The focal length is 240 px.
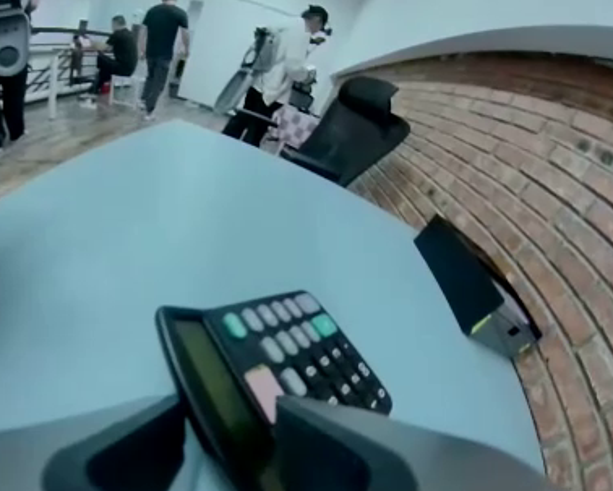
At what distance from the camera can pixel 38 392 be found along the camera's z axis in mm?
56

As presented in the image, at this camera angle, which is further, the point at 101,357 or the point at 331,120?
the point at 331,120

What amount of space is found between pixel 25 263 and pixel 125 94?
4188 mm

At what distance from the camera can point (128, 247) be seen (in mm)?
156

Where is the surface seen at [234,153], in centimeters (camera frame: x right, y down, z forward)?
(-13.0, -18.1, 44.5)

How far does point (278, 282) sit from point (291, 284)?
1.4cm

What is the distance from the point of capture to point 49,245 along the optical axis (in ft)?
0.374

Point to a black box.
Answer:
[467, 282]

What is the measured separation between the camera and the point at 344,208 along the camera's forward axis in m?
0.486

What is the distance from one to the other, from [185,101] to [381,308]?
16.813ft

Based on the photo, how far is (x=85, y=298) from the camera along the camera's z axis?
106 millimetres

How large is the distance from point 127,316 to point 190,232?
0.353 ft

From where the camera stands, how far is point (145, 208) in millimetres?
200

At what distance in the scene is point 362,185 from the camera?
57.10 inches

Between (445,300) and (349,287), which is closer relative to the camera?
(349,287)

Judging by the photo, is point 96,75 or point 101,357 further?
point 96,75

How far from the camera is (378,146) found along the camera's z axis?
1.005m

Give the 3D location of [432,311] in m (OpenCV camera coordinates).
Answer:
(0.188, 0.091, 0.350)
